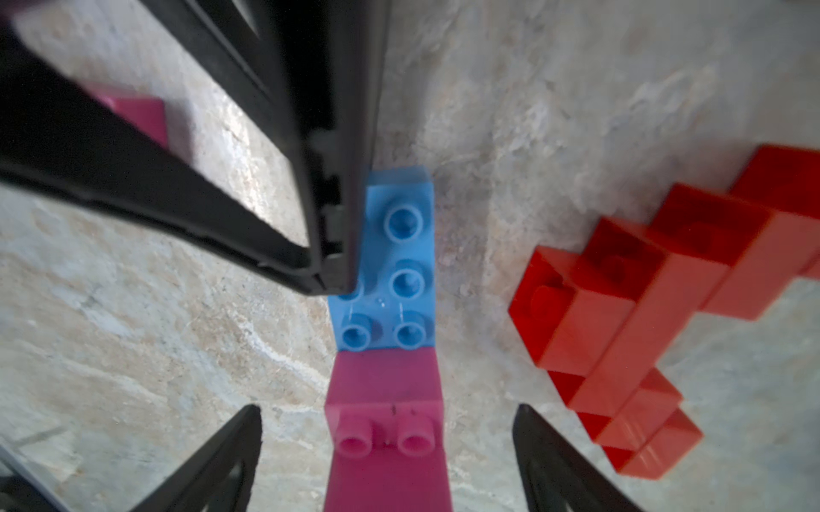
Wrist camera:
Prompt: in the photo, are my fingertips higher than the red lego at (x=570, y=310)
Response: No.

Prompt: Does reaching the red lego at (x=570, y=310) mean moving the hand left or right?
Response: The red lego at (x=570, y=310)? right.

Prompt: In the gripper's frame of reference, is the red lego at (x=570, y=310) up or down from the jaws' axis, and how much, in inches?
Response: Move 1.3 in up.

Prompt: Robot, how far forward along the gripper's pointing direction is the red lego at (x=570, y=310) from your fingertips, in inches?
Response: Around 0.5 in forward.

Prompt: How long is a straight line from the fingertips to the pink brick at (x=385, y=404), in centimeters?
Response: I estimate 2.3 cm.

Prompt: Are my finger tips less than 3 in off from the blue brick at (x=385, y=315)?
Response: yes

